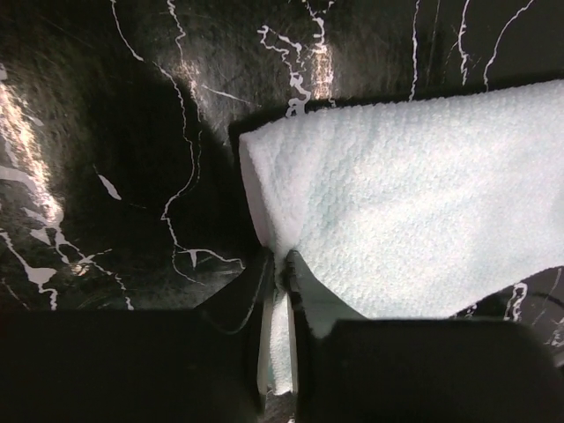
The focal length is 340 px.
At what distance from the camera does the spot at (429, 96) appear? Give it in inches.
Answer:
5.9 in
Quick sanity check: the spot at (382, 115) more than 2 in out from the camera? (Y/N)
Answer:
Y
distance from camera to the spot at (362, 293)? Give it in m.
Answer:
0.165 m
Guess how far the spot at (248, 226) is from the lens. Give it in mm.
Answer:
142 mm
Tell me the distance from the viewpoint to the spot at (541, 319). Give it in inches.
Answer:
12.6 in
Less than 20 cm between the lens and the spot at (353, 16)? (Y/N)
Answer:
Y
